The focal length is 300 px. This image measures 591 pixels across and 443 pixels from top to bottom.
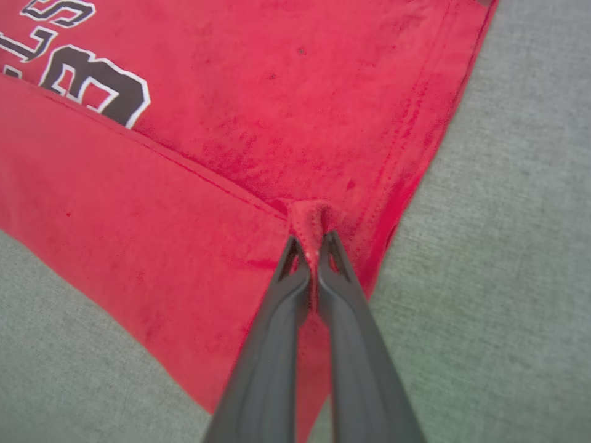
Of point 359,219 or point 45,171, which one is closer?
point 359,219

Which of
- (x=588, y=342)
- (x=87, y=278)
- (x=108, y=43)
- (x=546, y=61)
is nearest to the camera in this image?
(x=588, y=342)

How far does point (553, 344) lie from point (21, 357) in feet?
0.801

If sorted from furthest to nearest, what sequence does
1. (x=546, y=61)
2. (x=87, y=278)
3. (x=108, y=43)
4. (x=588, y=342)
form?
(x=108, y=43)
(x=87, y=278)
(x=546, y=61)
(x=588, y=342)

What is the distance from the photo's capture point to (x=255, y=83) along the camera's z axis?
0.147 meters

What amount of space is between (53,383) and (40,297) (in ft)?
0.144

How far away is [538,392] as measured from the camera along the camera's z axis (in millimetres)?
99

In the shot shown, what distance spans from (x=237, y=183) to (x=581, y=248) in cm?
14.0

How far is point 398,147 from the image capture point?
12.4 centimetres

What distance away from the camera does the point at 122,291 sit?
0.466ft

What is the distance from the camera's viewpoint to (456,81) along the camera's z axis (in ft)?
0.415

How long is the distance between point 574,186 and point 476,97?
0.053 m

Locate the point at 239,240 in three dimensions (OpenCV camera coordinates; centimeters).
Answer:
(-2.3, 0.8, 12.7)

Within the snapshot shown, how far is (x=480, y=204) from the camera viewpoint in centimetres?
11.5

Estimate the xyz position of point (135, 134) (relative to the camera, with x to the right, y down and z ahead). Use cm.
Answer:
(-8.0, -4.4, 15.3)

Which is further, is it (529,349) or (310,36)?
(310,36)

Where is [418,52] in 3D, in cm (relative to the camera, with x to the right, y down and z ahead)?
(5.7, -7.8, 13.4)

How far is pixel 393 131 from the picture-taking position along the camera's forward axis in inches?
4.98

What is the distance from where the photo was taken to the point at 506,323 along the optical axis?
4.13 inches

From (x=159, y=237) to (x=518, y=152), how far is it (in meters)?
0.158

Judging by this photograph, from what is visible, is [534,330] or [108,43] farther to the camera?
[108,43]

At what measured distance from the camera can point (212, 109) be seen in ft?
0.483
